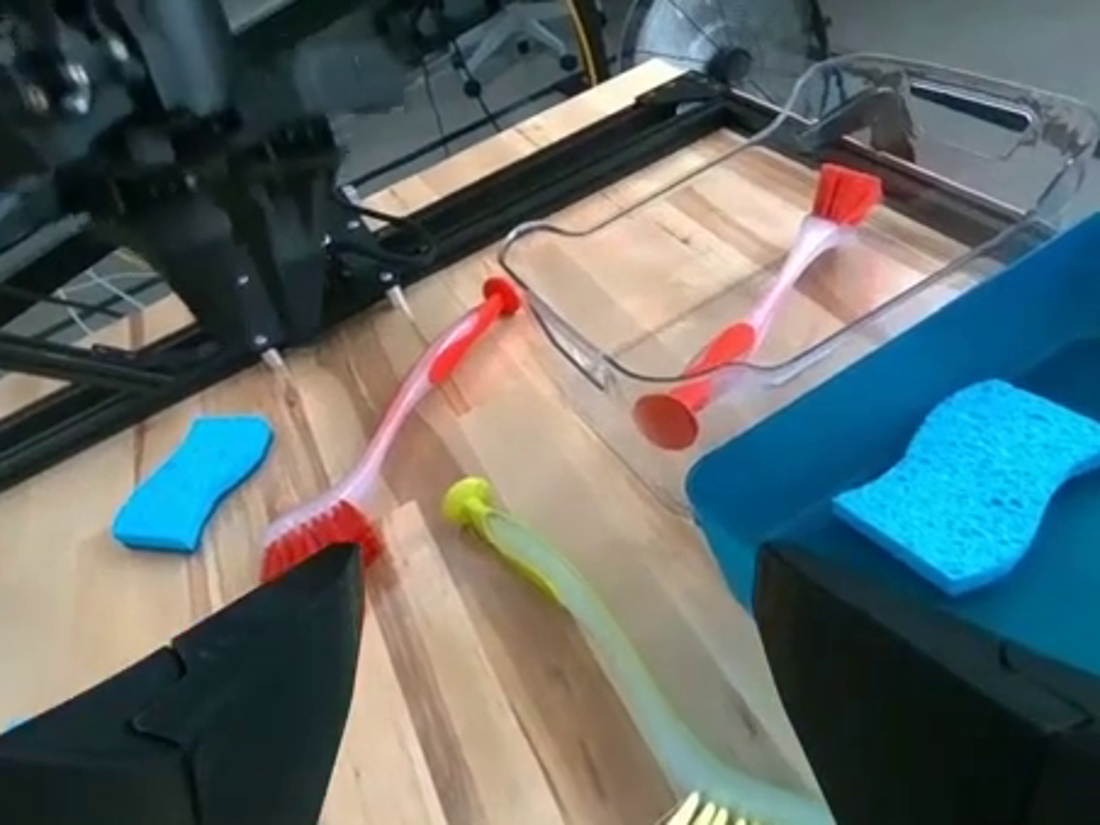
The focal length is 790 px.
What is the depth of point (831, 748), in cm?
8.7
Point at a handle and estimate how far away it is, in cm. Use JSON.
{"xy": [500, 293], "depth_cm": 55.7}
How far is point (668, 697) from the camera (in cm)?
33.5
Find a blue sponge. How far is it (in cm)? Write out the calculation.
Position in the image: (950, 509)
Edges: (925, 420), (1036, 529)
Size in the image = √((1036 − 925)² + (529 − 420)²) = 156 px
Actual size ≈ 6.8 cm
Depth = focal length × actual size / size in the image = 790 × 6.8 / 156 = 34.4 cm
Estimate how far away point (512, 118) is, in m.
2.820
